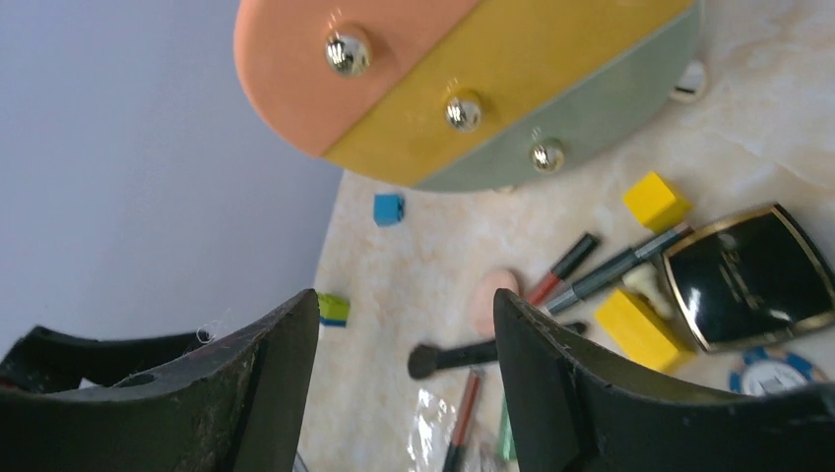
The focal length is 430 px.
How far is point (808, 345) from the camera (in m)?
0.205
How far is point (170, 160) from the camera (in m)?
0.587
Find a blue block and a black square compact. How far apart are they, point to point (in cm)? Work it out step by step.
Blue block: pixel (387, 201), depth ≈ 50.8 cm
Black square compact: pixel (749, 272), depth ≈ 21.4 cm
Gap across the image ≈ 21.4 cm
Depth gap = 50.8 − 21.4 = 29.4 cm
Distance = √(gap across the image² + depth gap²) = √(21.4² + 29.4²) = 36.4 cm
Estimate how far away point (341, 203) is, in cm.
65.6
